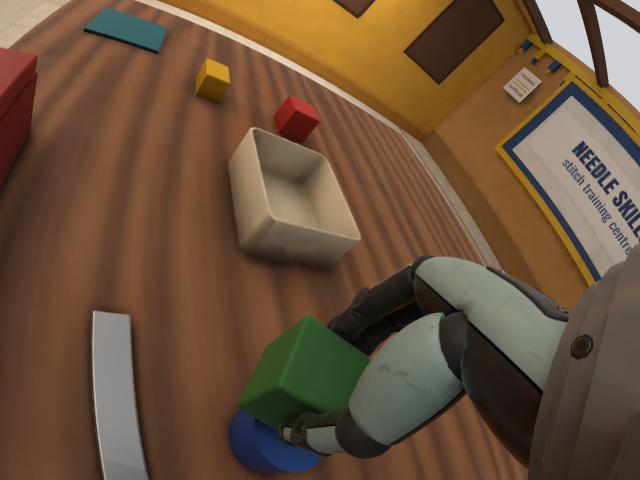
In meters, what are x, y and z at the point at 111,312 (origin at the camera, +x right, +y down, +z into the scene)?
(-0.118, 0.041, 0.153)

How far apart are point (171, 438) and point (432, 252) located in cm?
47.6

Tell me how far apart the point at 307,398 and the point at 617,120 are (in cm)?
515.8

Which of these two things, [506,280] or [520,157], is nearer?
[506,280]

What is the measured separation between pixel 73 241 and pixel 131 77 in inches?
9.37

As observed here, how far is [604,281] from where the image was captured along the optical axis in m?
0.039

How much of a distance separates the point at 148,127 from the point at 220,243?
145 millimetres

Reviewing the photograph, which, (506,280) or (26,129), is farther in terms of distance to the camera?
(26,129)

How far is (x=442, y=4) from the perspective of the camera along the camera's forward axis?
3.393m

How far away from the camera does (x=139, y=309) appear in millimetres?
174

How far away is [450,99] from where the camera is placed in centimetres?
492.4

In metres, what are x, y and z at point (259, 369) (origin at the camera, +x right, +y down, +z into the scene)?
(-0.028, 0.060, 0.140)

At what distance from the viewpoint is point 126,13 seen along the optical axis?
14.44 inches

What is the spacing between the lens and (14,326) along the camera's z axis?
4.46 inches

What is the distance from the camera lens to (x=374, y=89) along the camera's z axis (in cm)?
444.5

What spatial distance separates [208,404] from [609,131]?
5.116m

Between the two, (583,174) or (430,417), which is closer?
(430,417)

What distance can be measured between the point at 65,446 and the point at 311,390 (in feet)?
0.429

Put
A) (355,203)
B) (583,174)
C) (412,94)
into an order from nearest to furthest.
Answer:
(355,203)
(583,174)
(412,94)

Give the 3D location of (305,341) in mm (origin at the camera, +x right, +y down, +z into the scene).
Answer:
(-6, 42, 128)

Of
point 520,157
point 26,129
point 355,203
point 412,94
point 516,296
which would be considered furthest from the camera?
point 412,94

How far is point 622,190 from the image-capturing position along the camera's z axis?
277.7 cm

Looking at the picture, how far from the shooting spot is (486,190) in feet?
14.907
